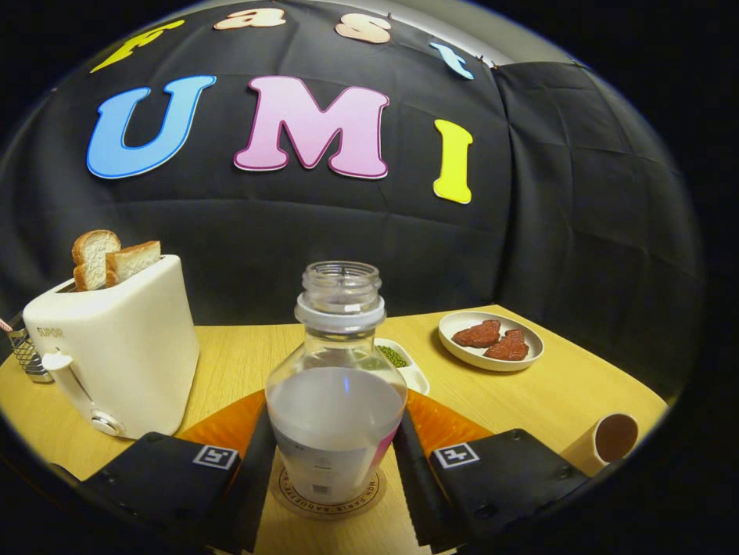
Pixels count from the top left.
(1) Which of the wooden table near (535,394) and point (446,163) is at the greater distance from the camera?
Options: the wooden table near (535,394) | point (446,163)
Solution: point (446,163)
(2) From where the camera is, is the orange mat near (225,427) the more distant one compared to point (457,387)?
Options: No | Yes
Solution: No
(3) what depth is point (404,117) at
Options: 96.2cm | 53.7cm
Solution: 53.7cm
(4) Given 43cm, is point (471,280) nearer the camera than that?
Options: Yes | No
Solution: No
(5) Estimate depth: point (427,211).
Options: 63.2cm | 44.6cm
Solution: 63.2cm
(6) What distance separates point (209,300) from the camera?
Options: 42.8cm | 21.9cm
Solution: 42.8cm
